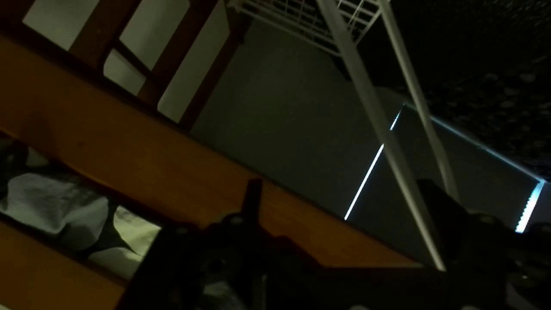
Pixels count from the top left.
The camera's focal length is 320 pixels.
Looking through the camera, pixel (131, 243) is about 13.2 inches away.
Along the camera's viewing axis, pixel (205, 101) is 69.1 inches out.
Between pixel (205, 199) and pixel (232, 106), the more distant from the lens is pixel (232, 106).
From pixel (335, 80) to pixel (527, 13) it is 43.5 inches.
